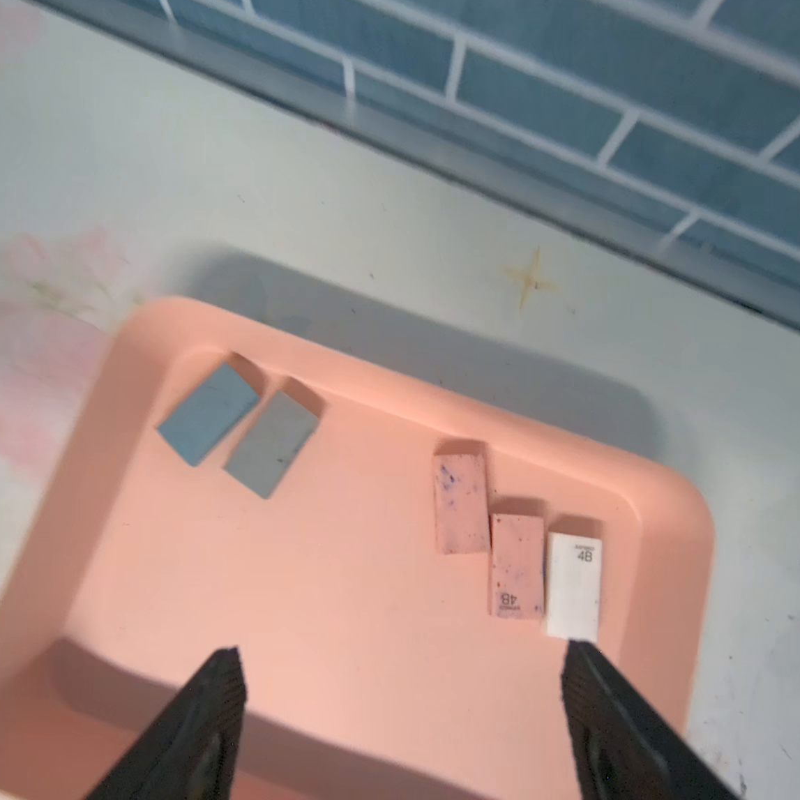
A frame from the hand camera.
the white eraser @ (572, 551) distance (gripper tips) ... 17.7 centimetres.
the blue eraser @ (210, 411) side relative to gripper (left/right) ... Left.
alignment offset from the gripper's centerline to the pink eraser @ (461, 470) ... 3.6 centimetres right, then 5.4 centimetres down.
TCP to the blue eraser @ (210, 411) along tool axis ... 14.7 centimetres.
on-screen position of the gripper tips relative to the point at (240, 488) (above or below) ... Below.
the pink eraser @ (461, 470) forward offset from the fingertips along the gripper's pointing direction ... 13.9 centimetres.
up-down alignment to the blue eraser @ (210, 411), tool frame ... 2.6 centimetres down.
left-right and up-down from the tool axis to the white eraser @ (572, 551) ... 9.3 centimetres right, then 8.8 centimetres down.
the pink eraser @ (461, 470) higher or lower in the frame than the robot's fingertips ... Higher.
